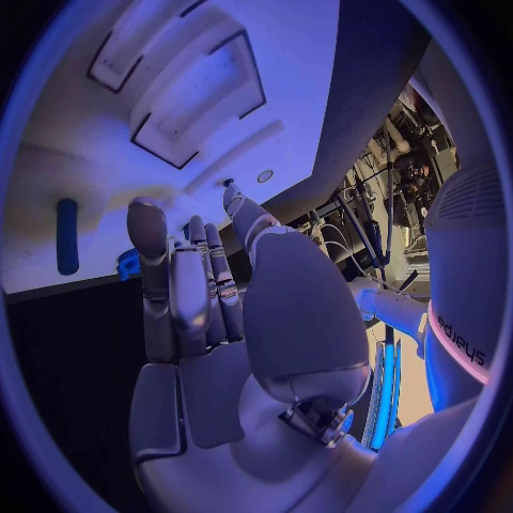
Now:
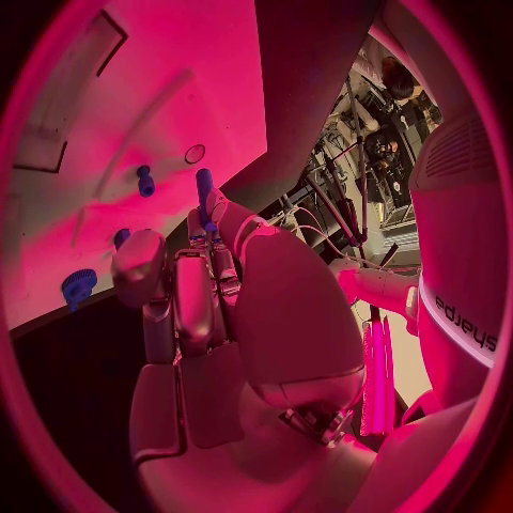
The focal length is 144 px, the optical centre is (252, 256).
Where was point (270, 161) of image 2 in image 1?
[311, 183]
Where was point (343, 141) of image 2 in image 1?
[374, 159]
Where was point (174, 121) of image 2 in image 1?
[261, 153]
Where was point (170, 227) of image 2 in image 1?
[223, 226]
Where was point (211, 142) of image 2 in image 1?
[277, 169]
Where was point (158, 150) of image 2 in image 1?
[244, 170]
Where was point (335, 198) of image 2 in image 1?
[361, 217]
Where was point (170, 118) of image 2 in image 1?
[259, 151]
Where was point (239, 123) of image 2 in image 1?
[298, 157]
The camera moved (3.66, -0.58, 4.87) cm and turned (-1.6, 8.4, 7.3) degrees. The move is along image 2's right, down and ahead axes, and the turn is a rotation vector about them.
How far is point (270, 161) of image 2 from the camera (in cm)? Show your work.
Same point in image 1: (311, 183)
Lens distortion: too large to triangulate
Depth by eye ≈ 26.5 cm
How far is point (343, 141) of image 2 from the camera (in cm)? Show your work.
Same point in image 1: (374, 159)
Lens distortion: too large to triangulate
Depth by eye ≈ 212.0 cm
